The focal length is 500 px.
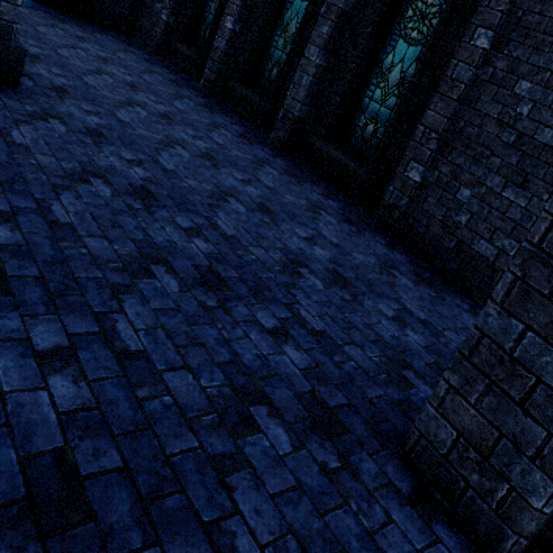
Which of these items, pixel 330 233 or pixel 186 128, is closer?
pixel 330 233

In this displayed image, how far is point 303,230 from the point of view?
5.93 meters

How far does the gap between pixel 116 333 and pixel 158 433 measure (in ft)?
2.54

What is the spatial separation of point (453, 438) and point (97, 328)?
216 cm

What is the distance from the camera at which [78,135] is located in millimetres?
5801

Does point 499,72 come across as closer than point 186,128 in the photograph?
Yes

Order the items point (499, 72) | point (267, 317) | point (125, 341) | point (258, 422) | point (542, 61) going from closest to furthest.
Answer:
point (258, 422), point (125, 341), point (267, 317), point (542, 61), point (499, 72)

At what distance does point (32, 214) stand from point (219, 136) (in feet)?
15.4

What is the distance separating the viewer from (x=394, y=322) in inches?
185

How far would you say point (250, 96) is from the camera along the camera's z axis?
9.86 meters

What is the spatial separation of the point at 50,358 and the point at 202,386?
79cm

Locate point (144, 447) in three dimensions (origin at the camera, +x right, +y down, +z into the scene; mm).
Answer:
(-593, 786, 2553)

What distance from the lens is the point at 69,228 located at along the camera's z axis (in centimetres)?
401

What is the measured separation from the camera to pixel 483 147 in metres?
6.00

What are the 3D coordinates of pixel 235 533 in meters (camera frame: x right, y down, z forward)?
(-0.16, 1.10, 2.33)

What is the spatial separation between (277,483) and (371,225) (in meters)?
5.10

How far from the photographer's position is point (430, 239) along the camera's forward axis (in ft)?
21.8

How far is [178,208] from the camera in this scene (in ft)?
16.7

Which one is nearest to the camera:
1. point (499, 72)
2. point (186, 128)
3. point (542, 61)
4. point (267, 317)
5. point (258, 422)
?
point (258, 422)

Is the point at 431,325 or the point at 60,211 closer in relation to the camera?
the point at 60,211

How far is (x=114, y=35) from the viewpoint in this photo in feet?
42.8

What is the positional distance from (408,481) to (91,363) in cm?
189

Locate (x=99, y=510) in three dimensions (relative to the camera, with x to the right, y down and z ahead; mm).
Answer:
(-683, 917, 2226)
